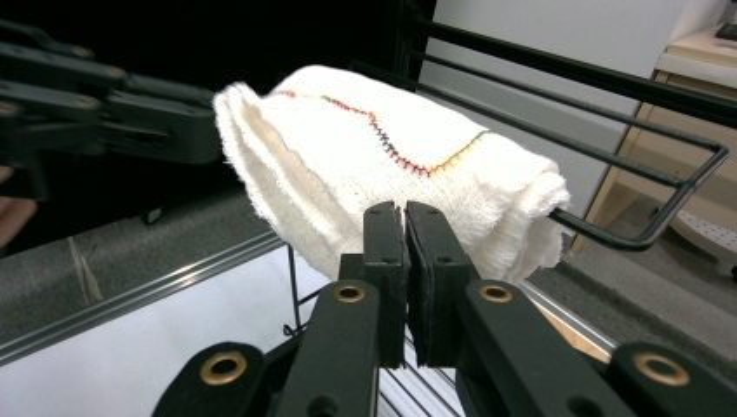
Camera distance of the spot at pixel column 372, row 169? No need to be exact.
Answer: 0.12 m
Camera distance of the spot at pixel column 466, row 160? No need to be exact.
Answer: 0.10 m
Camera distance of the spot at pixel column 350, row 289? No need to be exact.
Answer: 0.07 m
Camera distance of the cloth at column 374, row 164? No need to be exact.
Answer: 0.12 m
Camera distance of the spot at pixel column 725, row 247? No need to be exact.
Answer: 1.30 m
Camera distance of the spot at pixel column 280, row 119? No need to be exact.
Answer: 0.15 m
